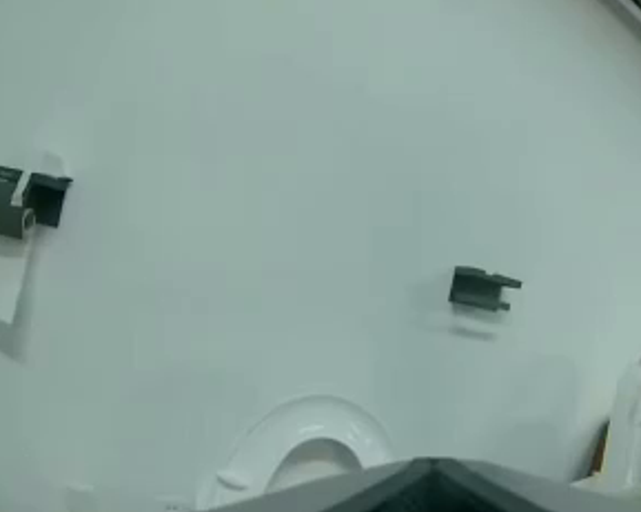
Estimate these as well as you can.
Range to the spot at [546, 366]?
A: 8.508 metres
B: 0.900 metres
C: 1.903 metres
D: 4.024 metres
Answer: B
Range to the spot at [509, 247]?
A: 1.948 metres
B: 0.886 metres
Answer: B
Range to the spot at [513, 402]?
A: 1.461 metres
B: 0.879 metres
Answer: B
